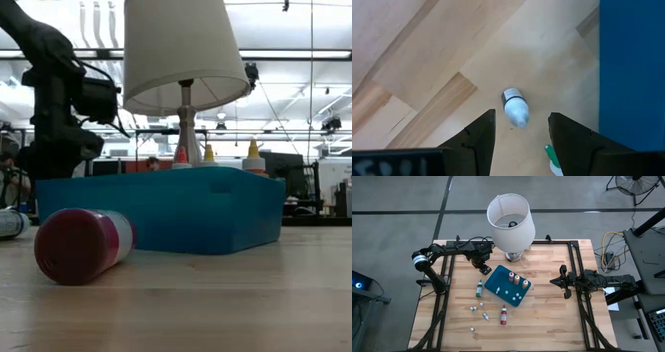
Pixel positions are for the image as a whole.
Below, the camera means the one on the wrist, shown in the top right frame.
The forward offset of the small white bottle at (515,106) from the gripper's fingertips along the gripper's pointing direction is 1.6 centimetres.
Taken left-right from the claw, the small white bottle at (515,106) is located 0.6 centimetres left.
